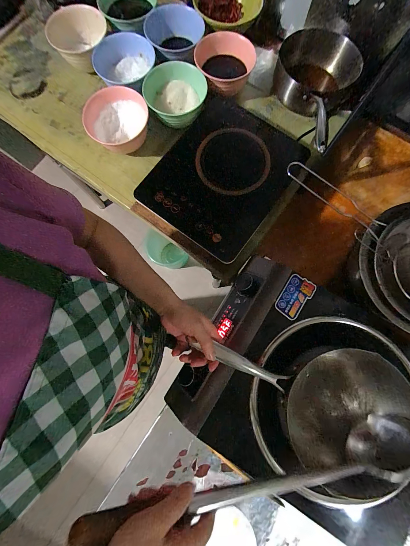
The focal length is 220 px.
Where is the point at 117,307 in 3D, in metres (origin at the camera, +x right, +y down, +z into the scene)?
(-0.104, 0.041, 0.262)

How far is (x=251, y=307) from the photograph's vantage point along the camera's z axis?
0.45 m

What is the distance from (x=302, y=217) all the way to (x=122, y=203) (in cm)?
51.5

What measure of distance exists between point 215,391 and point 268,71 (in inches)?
32.04

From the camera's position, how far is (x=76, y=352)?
21.2 cm

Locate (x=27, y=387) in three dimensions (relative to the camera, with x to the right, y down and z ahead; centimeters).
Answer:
(-14.4, 9.3, 17.8)

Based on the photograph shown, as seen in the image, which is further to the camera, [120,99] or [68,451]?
[120,99]

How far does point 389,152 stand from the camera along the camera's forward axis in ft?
2.13

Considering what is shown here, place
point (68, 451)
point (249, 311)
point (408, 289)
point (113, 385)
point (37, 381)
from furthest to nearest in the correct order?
point (408, 289) > point (249, 311) > point (113, 385) > point (68, 451) > point (37, 381)

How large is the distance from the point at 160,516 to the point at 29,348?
0.21 m

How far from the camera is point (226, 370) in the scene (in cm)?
43.2

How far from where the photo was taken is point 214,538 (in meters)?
0.45

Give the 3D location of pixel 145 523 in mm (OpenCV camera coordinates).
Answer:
(-57, 241, 212)

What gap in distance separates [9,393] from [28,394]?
0.041 ft

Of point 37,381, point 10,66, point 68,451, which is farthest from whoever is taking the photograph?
point 10,66

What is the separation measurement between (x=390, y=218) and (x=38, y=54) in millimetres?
987

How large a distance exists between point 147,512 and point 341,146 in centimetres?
85.4

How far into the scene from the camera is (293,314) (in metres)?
0.43

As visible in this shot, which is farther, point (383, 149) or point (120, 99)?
point (383, 149)

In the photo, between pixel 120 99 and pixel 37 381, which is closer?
pixel 37 381

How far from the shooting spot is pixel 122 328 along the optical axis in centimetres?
27.1

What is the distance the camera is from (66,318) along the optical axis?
0.661 ft

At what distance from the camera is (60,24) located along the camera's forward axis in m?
0.61
